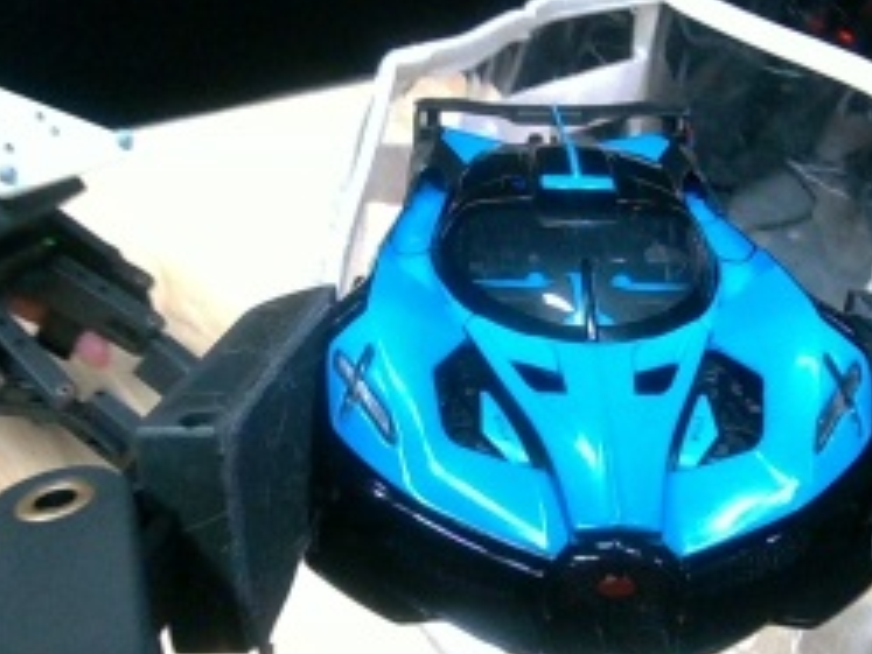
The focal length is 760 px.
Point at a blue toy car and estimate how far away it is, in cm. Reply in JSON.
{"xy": [597, 473], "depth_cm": 7.2}
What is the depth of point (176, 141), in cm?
55.3
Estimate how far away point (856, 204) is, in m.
0.318
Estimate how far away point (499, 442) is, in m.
0.076
